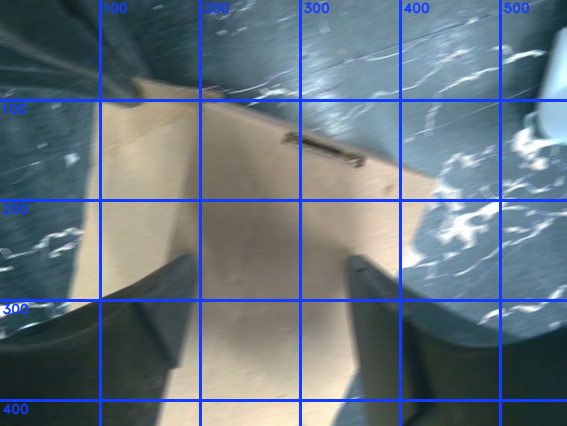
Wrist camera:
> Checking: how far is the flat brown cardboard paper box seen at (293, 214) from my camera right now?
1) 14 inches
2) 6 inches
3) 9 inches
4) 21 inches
2) 6 inches
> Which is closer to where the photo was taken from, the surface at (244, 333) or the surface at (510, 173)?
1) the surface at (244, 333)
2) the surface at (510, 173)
1) the surface at (244, 333)
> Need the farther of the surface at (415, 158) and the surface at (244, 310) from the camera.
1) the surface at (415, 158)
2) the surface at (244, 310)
1) the surface at (415, 158)
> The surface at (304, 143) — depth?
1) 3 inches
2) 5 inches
2) 5 inches
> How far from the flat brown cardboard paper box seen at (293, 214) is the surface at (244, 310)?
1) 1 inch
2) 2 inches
2) 2 inches
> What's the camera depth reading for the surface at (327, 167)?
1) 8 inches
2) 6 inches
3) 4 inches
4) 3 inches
2) 6 inches
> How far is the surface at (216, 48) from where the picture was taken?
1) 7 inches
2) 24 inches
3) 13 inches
1) 7 inches
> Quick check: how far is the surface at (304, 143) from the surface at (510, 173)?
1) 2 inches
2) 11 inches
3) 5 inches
3) 5 inches
